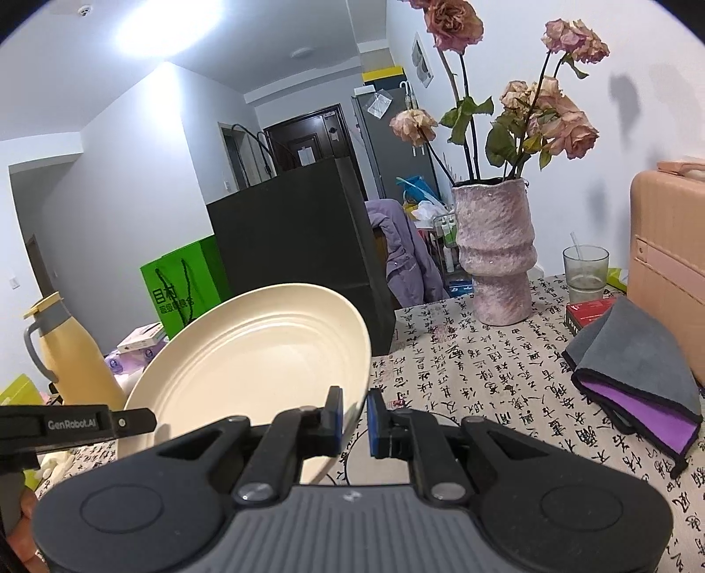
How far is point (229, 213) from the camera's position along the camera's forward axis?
0.517 m

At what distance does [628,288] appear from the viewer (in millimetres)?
376

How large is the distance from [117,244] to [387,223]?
3084mm

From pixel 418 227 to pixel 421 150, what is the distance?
1214mm

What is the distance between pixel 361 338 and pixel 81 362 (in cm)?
64.8

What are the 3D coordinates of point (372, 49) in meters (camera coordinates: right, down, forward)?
(0.219, -3.038, 2.768)

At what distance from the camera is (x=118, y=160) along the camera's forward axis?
2.378 meters

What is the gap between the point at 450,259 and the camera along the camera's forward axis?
2053 mm

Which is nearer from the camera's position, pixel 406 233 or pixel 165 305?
pixel 165 305

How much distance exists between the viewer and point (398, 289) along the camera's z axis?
3.967ft

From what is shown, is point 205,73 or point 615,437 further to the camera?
point 205,73

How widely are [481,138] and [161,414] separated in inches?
65.45

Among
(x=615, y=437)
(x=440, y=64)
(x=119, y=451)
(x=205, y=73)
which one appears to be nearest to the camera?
(x=119, y=451)

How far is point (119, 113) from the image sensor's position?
216.8cm

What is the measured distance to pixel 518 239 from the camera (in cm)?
45.7

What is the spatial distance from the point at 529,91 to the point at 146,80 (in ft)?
11.244

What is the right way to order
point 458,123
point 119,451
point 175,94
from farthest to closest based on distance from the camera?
point 175,94, point 458,123, point 119,451

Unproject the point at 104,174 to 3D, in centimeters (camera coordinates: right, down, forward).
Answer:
(-258.8, -150.0, 242.5)

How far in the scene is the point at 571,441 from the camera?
285 millimetres

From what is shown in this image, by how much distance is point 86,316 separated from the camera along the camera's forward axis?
3092 millimetres

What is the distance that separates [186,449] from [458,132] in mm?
422

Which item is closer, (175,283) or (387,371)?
(387,371)

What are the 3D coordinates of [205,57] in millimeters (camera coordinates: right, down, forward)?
(-1505, -2655, 2278)
